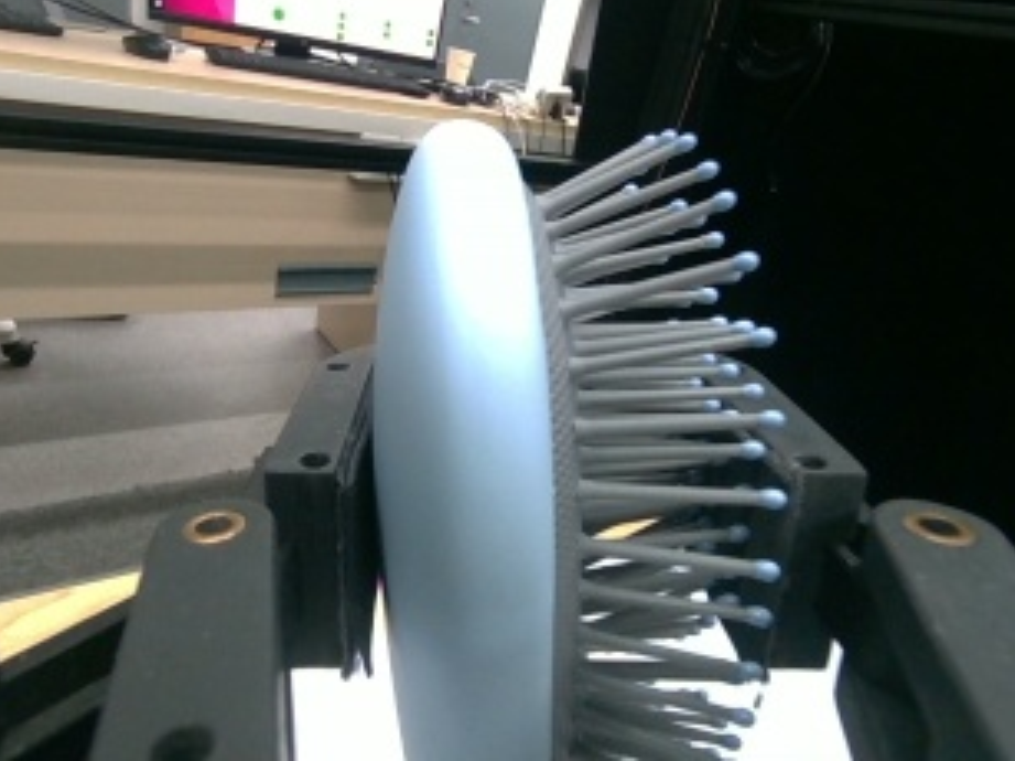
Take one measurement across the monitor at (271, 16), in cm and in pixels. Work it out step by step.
True size ~ 61.0 cm
Endpoints: (147, 16), (441, 16)
Size in the image = 441 - 147 = 294 px
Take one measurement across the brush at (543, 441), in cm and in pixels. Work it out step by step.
True size ~ 4.4 cm
Endpoints: (375, 441), (758, 441)
Size in the image = 758 - 375 = 383 px
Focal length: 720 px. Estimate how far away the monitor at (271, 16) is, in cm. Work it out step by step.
Distance from the camera = focal length * true size / size in the image = 720 * 61.0 / 294 = 149.4 cm
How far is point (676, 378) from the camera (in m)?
0.094
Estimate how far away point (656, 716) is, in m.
0.080
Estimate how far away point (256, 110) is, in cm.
116.7
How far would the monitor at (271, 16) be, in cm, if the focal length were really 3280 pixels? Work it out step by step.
Distance from the camera = focal length * true size / size in the image = 3280 * 61.0 / 294 = 680.5 cm
